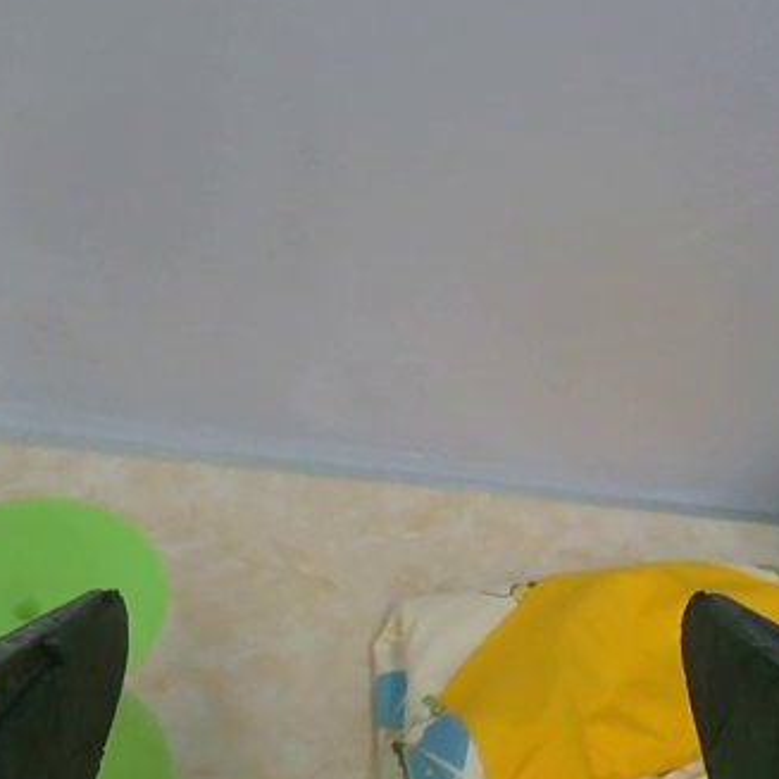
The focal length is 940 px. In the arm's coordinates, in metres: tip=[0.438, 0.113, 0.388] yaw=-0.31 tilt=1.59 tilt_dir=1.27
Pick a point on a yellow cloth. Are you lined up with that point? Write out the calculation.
Yellow cloth: at (568, 699)
Where the gripper would land if it went straight down: below the image
Gap right in the image ≈ 0.128 m
Gap up in the image ≈ 0.146 m
Image right, in the arm's axes = (cos(yaw), sin(yaw)) = (cos(-0.31), sin(-0.31)) = (0.952, -0.305)
Image up, in the arm's axes = (-sin(yaw), cos(yaw)) = (0.305, 0.952)
Move = gap right × image right + gap up × image up = 0.128 × (0.952, -0.305) + 0.146 × (0.305, 0.952) = (0.166, 0.100) m
New position = tip + move = (0.438, 0.113) + (0.166, 0.100) = (0.604, 0.213) m
Length of the move = √(0.166² + 0.100²) = 0.194 m
Lined up (within 0.02 m)? 0.194 ≥ 0.02, so no
